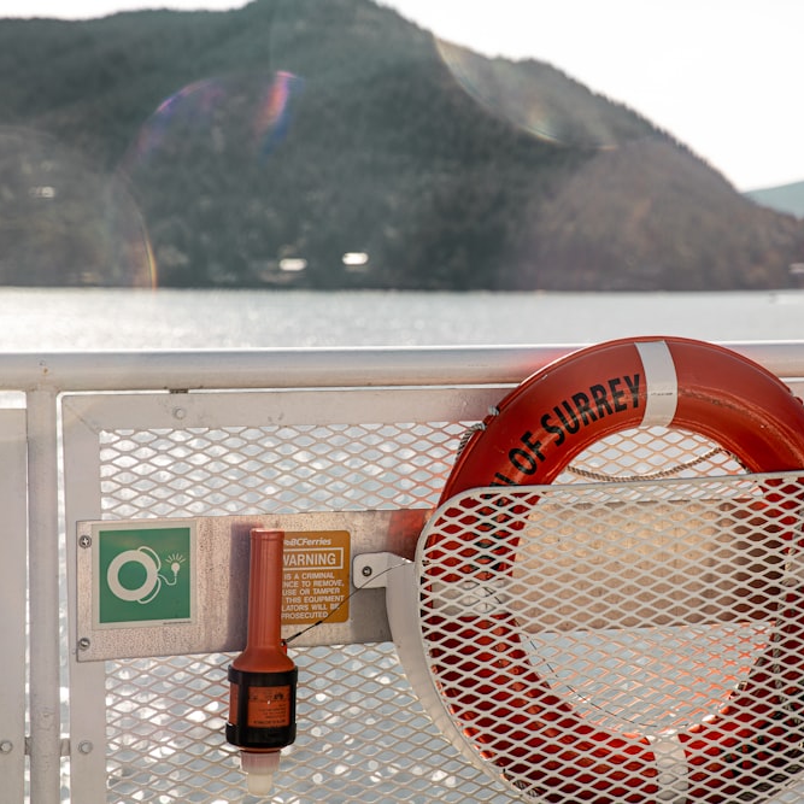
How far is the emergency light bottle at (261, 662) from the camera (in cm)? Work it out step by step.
Opposite edges: (261, 529), (261, 795)
Physical span: about 33.0 cm
Apparent span = 795 - 529 = 266 px
Focal length: about 1220 px
Depth = focal length * physical span / apparent span = 1220 * 33.0 / 266 = 151.4 cm
